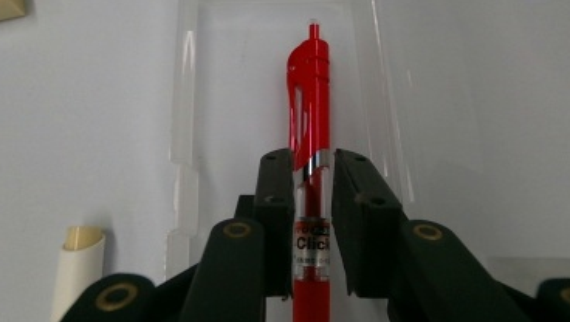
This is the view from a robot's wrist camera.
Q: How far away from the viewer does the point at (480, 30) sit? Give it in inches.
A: 5.6 in
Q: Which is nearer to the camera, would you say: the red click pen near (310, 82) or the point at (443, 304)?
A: The point at (443, 304)
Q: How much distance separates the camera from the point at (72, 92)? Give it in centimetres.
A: 12.9 cm
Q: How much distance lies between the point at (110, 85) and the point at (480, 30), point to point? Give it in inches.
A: 6.1 in
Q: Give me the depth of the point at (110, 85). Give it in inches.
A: 5.1 in
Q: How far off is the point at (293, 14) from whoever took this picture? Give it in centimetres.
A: 14.1 cm
